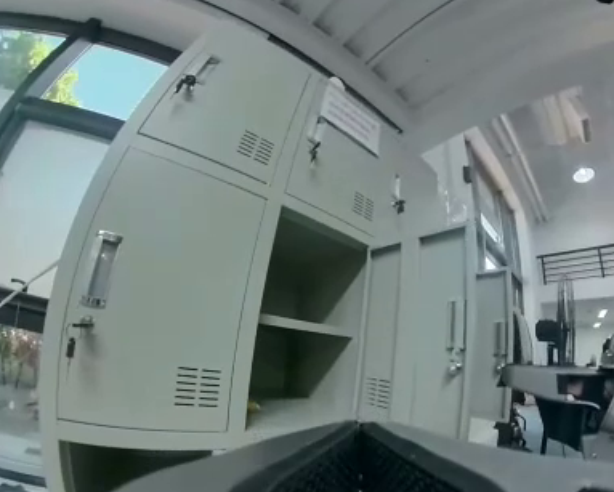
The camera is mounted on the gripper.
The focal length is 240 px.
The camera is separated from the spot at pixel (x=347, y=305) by 62.2 centimeters.
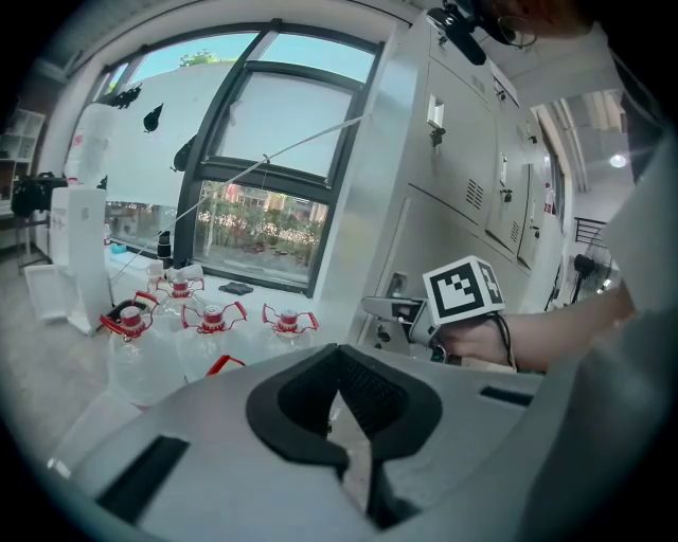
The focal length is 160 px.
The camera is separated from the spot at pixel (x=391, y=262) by 31.4 centimeters.
